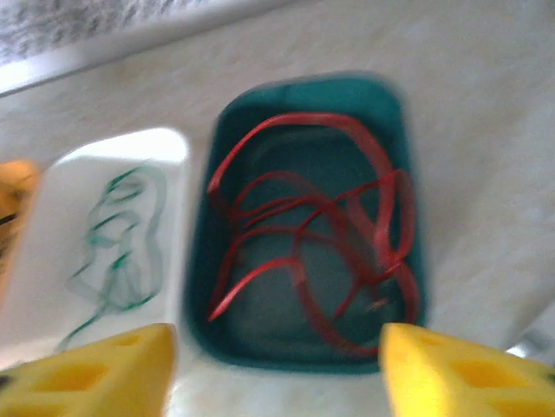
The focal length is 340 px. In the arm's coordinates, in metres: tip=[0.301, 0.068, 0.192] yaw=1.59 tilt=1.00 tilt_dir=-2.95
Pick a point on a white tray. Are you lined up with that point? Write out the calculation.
White tray: pixel (41, 310)
Going straight down, the gripper lands at: (333, 377)
Gap right in the image ≈ -0.261 m
Gap up in the image ≈ 0.062 m
Image right, in the arm's axes = (cos(yaw), sin(yaw)) = (cos(1.59), sin(1.59)) = (-0.019, 1.000)
Image up, in the arm's axes = (-sin(yaw), cos(yaw)) = (-1.000, -0.019)
Move = gap right × image right + gap up × image up = -0.261 × (-0.019, 1.000) + 0.062 × (-1.000, -0.019) = (-0.057, -0.262) m
New position = tip + move = (0.301, 0.068) + (-0.057, -0.262) = (0.244, -0.194) m
Length of the move = √((-0.057)² + (-0.262)²) = 0.268 m
Lined up (within 0.02 m)? 0.268 ≥ 0.02, so no
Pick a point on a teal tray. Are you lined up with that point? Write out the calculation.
Teal tray: pixel (264, 332)
Going straight down, the gripper lands at: (333, 377)
Gap right in the image ≈ -0.058 m
Gap up in the image ≈ 0.038 m
Image right, in the arm's axes = (cos(yaw), sin(yaw)) = (cos(1.59), sin(1.59)) = (-0.019, 1.000)
Image up, in the arm's axes = (-sin(yaw), cos(yaw)) = (-1.000, -0.019)
Move = gap right × image right + gap up × image up = -0.058 × (-0.019, 1.000) + 0.038 × (-1.000, -0.019) = (-0.037, -0.059) m
New position = tip + move = (0.301, 0.068) + (-0.037, -0.059) = (0.264, 0.009) m
Length of the move = √((-0.037)² + (-0.059)²) = 0.070 m
Lined up (within 0.02 m)? 0.070 ≥ 0.02, so no
